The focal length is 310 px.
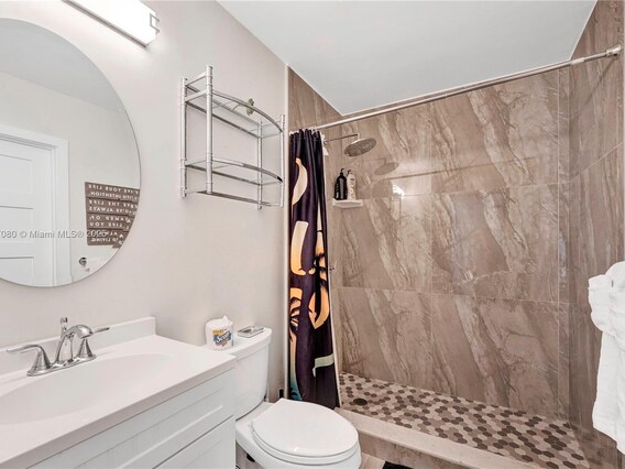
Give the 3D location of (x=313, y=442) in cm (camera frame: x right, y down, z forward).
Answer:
(0, 84, 125)

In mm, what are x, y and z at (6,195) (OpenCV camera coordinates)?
(-891, -114, 912)

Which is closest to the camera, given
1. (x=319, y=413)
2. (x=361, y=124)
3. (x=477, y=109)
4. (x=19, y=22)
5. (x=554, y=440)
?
(x=19, y=22)

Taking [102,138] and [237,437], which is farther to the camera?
[237,437]

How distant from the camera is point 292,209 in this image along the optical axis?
78.1 inches

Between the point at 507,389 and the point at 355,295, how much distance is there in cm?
128

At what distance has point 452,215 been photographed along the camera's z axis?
234cm

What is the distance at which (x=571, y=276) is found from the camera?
192 centimetres

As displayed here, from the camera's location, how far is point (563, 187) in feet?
6.62

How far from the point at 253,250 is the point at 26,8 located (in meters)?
1.26

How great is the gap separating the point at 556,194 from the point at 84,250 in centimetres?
264

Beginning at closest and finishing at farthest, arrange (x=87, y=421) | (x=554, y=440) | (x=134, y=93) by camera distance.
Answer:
(x=87, y=421), (x=134, y=93), (x=554, y=440)

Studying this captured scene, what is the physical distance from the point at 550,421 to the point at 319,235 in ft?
6.49

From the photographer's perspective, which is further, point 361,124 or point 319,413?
point 361,124

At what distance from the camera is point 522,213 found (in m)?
2.14

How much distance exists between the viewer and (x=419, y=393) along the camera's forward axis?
2369 millimetres

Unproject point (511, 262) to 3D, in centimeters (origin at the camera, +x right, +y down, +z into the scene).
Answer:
(142, 20, 217)

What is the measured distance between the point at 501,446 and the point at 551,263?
1194 millimetres

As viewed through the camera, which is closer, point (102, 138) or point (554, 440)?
point (102, 138)

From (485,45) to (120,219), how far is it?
2207mm

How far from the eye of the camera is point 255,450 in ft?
4.18

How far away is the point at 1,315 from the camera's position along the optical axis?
89 centimetres

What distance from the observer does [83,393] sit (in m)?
0.96
